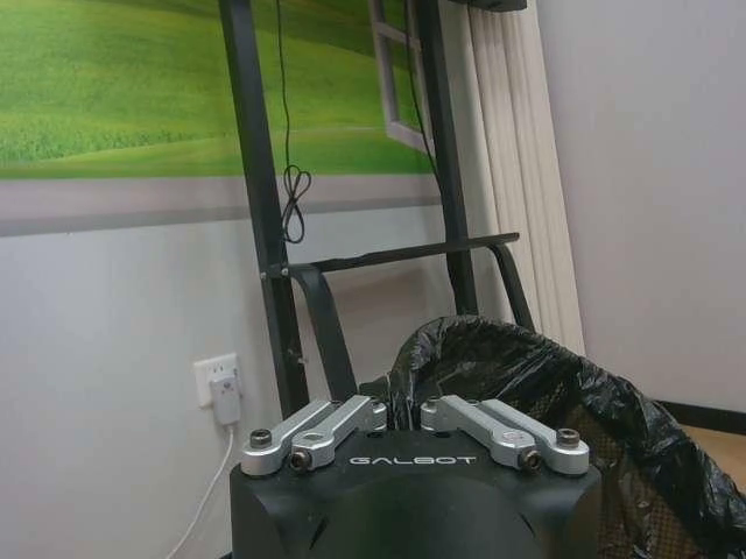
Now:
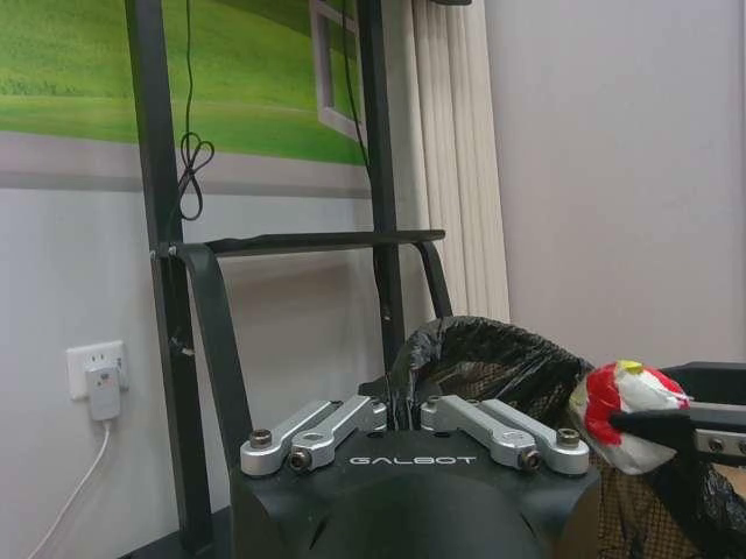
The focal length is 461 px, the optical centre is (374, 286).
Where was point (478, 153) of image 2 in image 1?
[540, 151]
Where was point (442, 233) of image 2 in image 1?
[513, 236]
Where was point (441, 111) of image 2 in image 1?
[502, 114]
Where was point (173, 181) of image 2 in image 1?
[277, 208]
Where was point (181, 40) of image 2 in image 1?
[266, 77]
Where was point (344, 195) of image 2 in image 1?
[416, 203]
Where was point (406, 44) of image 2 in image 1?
[465, 55]
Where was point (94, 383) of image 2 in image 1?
[219, 392]
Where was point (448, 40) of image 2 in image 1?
[504, 44]
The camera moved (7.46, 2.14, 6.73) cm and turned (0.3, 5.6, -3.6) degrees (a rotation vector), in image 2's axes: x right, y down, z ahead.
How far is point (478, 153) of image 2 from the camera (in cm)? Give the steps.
In image 1: (540, 151)
Lens distortion: small
With the camera's turn undone = (540, 151) rotated by (-0.3, -5.6, 3.6) degrees = (498, 167)
Shift in x = 498 - 478 = 20 px
Pixels from centre = 498 - 374 = 124 px
Depth = (focal length * move right - pixels from centre * move ahead) / shift = (461 * 7.46 - 124 * 6.73) / 20 = (3439.06 - 834.52) / 20 = 2604.54 / 20 = 130.2 cm
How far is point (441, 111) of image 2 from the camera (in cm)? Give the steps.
In image 1: (502, 114)
Lens distortion: small
With the camera's turn undone = (502, 114) rotated by (-0.3, -5.6, 3.6) degrees = (465, 127)
Shift in x = 465 - 441 = 24 px
Pixels from centre = 465 - 374 = 91 px
Depth = (focal length * move right - pixels from centre * move ahead) / shift = (461 * 7.46 - 91 * 6.73) / 24 = (3439.06 - 612.43) / 24 = 2826.63 / 24 = 117.8 cm
